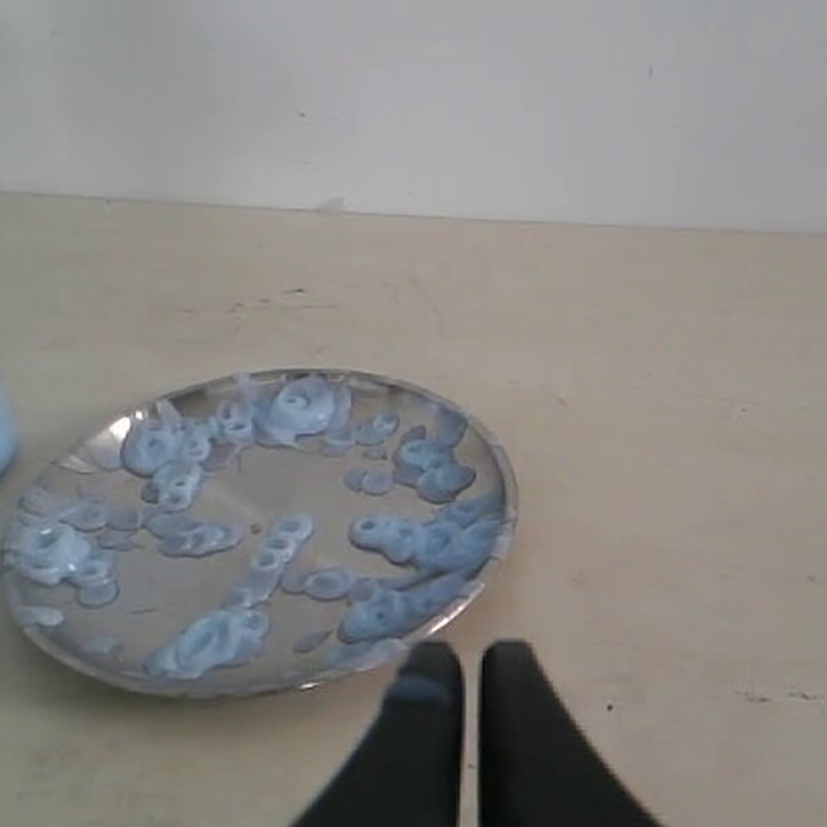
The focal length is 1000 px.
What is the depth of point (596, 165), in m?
0.644
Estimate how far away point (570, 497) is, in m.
0.419
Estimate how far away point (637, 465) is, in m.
0.438
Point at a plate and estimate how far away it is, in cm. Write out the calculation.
Pixel: (266, 532)
Edges: (2, 564), (515, 500)
Apparent size = sqrt((515 - 2)^2 + (564 - 500)^2) = 517 px
Real size ≈ 19.0 cm
Depth = focal length * real size / apparent size = 1000 * 19.0 / 517 = 36.8 cm
